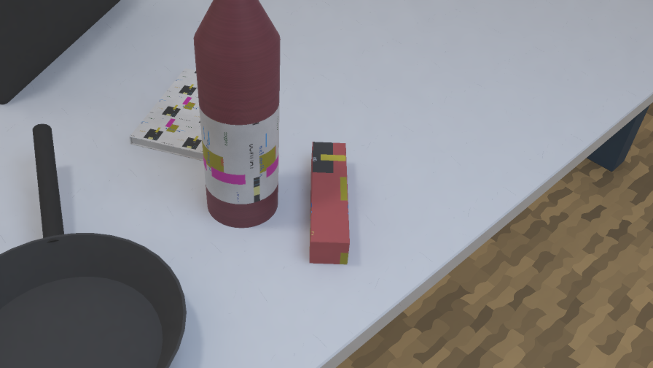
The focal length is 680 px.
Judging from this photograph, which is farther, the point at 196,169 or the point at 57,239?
the point at 196,169

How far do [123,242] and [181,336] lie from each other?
0.471 feet

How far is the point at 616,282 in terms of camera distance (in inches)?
70.21

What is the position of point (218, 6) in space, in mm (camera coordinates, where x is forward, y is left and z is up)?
(653, 104, 170)

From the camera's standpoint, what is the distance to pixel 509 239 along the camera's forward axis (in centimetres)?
187.8

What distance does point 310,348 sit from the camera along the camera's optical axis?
0.696m

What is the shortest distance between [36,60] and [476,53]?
0.702 meters

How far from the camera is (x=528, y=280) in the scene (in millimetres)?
1771

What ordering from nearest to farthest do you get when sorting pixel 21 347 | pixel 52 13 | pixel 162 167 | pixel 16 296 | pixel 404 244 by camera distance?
pixel 21 347 → pixel 16 296 → pixel 404 244 → pixel 162 167 → pixel 52 13

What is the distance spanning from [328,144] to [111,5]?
547mm

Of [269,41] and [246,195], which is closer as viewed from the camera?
[269,41]

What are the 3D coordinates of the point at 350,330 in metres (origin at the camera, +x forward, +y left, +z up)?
(0.715, -0.026, -0.154)

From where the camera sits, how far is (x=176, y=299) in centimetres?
68.7

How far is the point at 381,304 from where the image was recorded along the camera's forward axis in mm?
743

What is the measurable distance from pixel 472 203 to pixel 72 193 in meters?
0.505

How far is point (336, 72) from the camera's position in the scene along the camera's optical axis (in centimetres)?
108.1

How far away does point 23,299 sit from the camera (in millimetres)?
715
